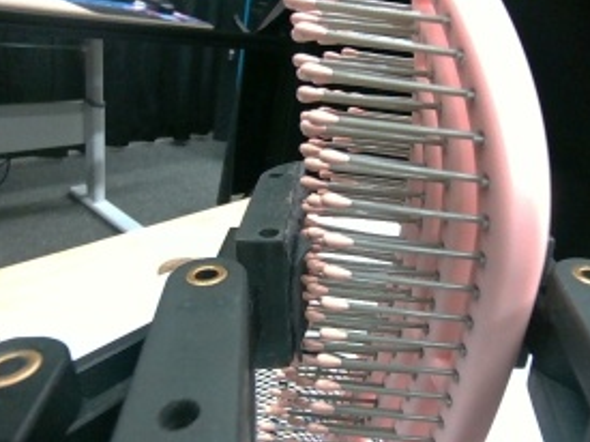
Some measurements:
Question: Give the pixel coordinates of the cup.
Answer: I can't see the cup here.

Question: Point <93, 181> is less than 0.84 m from camera, true? True or false?
Answer: False

Question: Quick check: how far is the brush @ <496, 179> from point <31, 7>? Reply in plain English.
Answer: ~1.13 m

